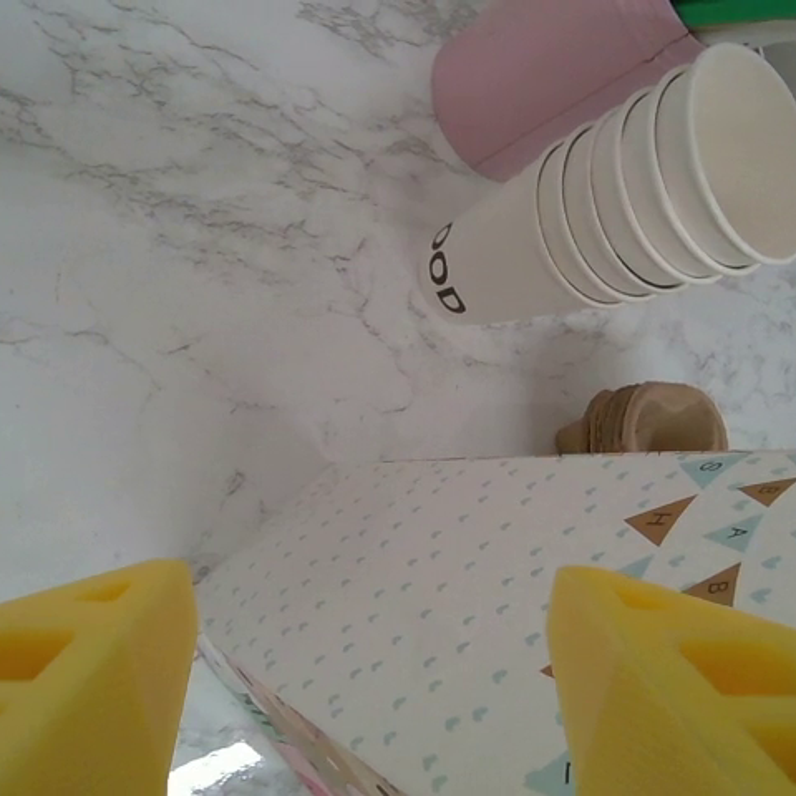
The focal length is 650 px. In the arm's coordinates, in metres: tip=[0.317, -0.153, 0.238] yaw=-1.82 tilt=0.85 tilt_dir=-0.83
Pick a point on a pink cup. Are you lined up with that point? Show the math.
Pink cup: at (553, 75)
Spot straight below the gripper: (104, 535)
Offset right in the picture ~ 0.194 m
Offset up in the picture ~ 0.244 m
Picture right, in the arm's axes = (cos(yaw), sin(yaw)) = (cos(-1.82), sin(-1.82)) = (-0.247, -0.969)
Picture up, in the arm's axes = (-sin(yaw), cos(yaw)) = (0.969, -0.247)
Move = offset right * picture right + offset up * picture up = 0.194 * (-0.247, -0.969) + 0.244 * (0.969, -0.247) = (0.189, -0.248) m
Goal = tip + move = (0.317, -0.153) + (0.189, -0.248) = (0.506, -0.401) m
Length of the move = sqrt(0.189**2 + (-0.248)**2) = 0.312 m
Lined up (within 0.02 m)? 0.312 >= 0.02, so no
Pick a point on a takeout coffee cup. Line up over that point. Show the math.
Takeout coffee cup: at (727, 158)
Spot straight below the gripper: (104, 535)
Offset right in the picture ~ 0.181 m
Offset up in the picture ~ 0.146 m
Picture right, in the arm's axes = (cos(yaw), sin(yaw)) = (cos(-1.82), sin(-1.82)) = (-0.247, -0.969)
Picture up, in the arm's axes = (-sin(yaw), cos(yaw)) = (0.969, -0.247)
Move = offset right * picture right + offset up * picture up = 0.181 * (-0.247, -0.969) + 0.146 * (0.969, -0.247) = (0.097, -0.211) m
Goal = tip + move = (0.317, -0.153) + (0.097, -0.211) = (0.414, -0.364) m
Length of the move = sqrt(0.097**2 + (-0.211)**2) = 0.232 m
Lined up already (within 0.02 m)? 0.232 >= 0.02, so no
